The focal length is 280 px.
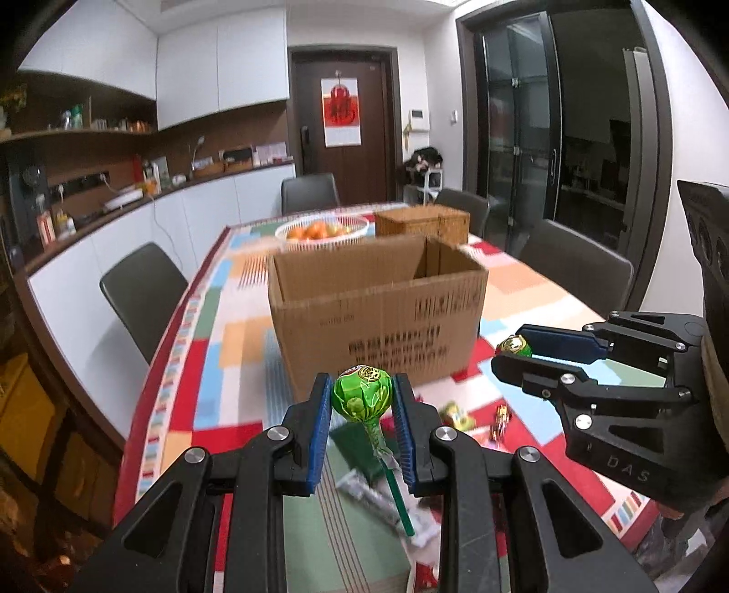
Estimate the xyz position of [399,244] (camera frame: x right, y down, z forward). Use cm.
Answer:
(5.5, -9.6, 39.8)

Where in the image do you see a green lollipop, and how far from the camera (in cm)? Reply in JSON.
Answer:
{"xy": [363, 394], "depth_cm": 10.4}

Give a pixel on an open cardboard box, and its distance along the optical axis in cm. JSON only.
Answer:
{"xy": [377, 314], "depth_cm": 27.1}

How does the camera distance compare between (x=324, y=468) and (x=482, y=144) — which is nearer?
(x=324, y=468)

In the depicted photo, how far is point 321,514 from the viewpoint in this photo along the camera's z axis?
21.5cm

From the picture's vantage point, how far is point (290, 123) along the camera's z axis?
185.8 centimetres

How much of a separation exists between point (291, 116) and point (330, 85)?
0.53 meters

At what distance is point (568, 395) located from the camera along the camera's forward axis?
0.309ft

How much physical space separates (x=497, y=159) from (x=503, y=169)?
9.4 cm

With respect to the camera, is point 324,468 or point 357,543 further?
point 324,468

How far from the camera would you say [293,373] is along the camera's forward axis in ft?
0.93

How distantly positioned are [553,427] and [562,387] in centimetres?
24.8

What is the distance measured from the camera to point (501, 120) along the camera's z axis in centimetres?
143.6

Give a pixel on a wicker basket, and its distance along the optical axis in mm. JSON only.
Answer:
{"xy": [423, 224], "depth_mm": 695}

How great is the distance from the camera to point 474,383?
0.35 metres

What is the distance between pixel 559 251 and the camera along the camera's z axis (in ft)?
2.14

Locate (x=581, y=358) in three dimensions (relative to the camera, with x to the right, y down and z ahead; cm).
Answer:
(12.1, 2.6, 11.8)

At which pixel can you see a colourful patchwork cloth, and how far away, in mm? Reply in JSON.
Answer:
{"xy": [218, 346], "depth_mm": 437}

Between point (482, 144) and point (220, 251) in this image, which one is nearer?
point (220, 251)

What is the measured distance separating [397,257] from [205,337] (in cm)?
36.8

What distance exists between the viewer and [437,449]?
7.5 centimetres
